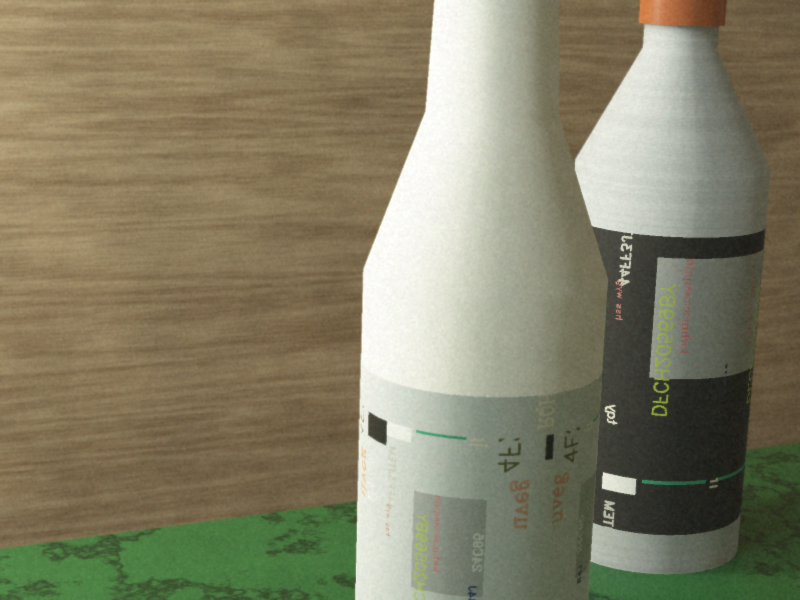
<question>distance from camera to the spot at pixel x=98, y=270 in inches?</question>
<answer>33.3</answer>
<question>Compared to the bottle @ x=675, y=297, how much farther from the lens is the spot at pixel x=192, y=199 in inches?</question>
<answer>14.0</answer>
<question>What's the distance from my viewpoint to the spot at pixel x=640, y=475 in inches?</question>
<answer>20.5</answer>
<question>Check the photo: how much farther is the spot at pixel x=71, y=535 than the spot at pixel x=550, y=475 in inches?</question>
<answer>20.8</answer>
